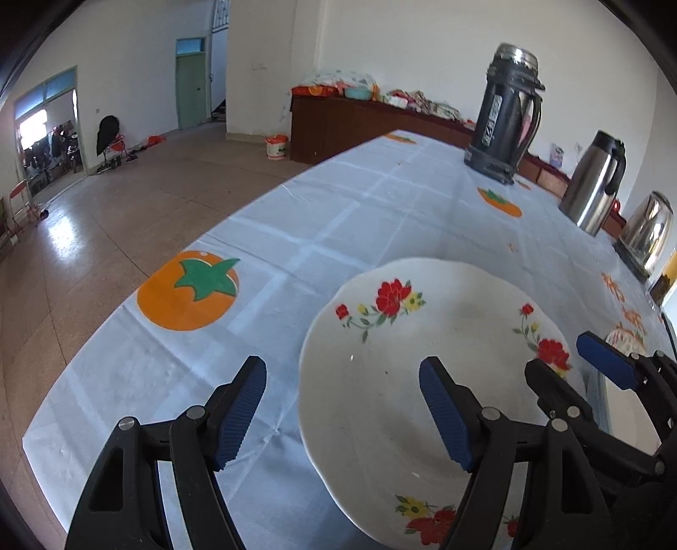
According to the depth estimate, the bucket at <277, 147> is 249.4 cm from the camera.
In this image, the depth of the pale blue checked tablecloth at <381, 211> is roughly 26.4 cm.
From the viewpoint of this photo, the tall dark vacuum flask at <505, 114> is 35.3 cm away.
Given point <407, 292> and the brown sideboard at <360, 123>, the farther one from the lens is the brown sideboard at <360, 123>.
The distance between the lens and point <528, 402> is 12.1 cm.
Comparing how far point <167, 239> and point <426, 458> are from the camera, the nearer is point <426, 458>.
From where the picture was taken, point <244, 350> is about 13.9 cm away.
